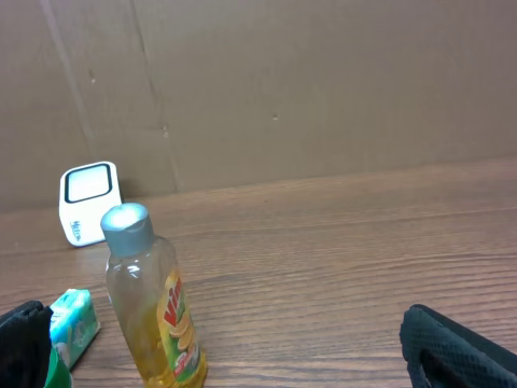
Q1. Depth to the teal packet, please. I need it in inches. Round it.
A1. 13 inches or so.

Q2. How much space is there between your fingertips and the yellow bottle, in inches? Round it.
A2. Looks like 6 inches.

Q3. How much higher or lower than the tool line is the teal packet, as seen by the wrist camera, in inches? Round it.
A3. That's 7 inches down, gripper frame.

